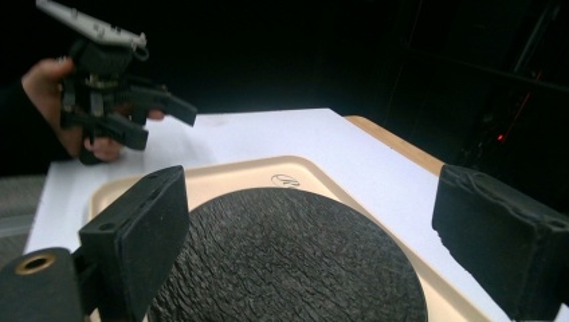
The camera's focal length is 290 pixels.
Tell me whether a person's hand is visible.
Yes, at the upper left.

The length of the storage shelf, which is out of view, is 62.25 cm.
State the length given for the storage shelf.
The storage shelf is 62.25 cm long.

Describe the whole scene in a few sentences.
A cream-coloured tray with rounded corners rests on a white table, and a round black disc with a rough, wrinkled-looking surface lies on it. Dark gripper jaws come in from the left and right edges, while at the upper left a blurry hand holds another dark gripper-like device. The background is mostly black, with a small red light on the right.

Guess how far the plate at column 282, row 262 is from the lens. In cm, please. Leave out the unit.
24.5

Give me the range from the camera to the point at column 285, row 251. In cm, please. Leave out the unit.
25.6

Distance of the point at column 369, row 193 from the lens (cm)? Leave out the unit.
38.5

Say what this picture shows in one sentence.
A round, dark, textured disc sits on a cream tray on a white tabletop, with dark gripper jaws at the edges and a hand holding another gripper device in the background.

